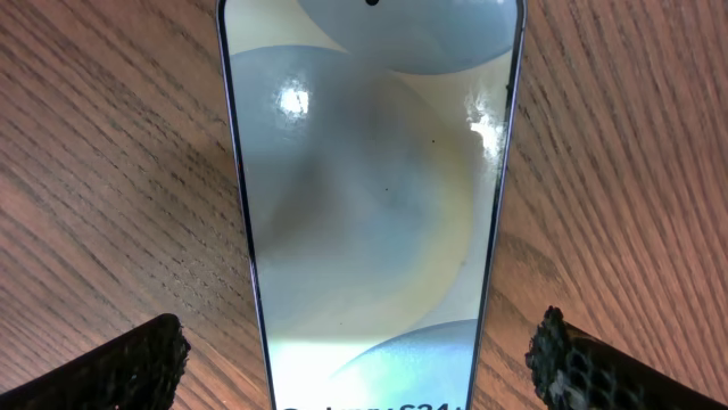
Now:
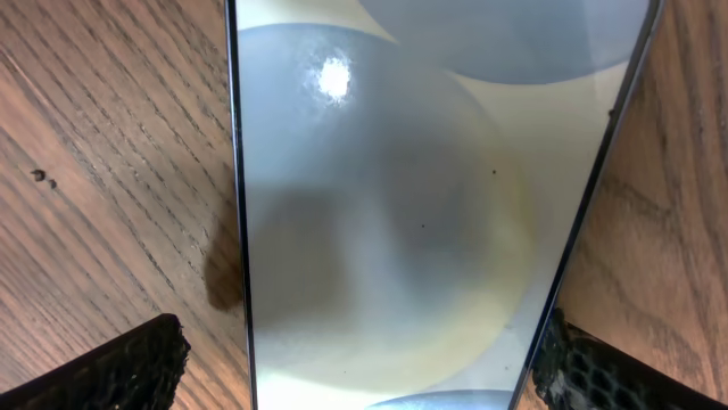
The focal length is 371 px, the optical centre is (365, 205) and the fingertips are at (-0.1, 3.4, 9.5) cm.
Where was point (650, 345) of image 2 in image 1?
[513, 258]
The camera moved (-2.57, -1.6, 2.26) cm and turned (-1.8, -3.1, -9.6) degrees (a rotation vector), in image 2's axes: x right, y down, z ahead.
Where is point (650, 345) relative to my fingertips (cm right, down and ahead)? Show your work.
Match in image 1: (513, 258)
Lens distortion: small
With the camera's turn undone = (513, 258) rotated by (1.8, 3.1, 9.6) degrees = (526, 273)
Disparity in x = 526 - 650 = -124 px
Pixels from centre = 526 - 365 = 161 px
Depth = (focal length · move right - pixels from centre · move ahead) / disparity = (371 · (-2.57) - 161 · 2.26) / (-124) = (-953.47 - 363.86) / (-124) = -1317.33 / (-124) = 10.6 cm
Right of the camera ≈ 8.3 cm
Down from the camera ≈ 4.1 cm
Offset = (right, down, depth) - fingertips = (8.3, 4.1, 10.6) - (-0.1, 3.4, 9.5) = (8.4, 0.7, 1.1) cm
If I closed now, would that point be between the fingertips? no
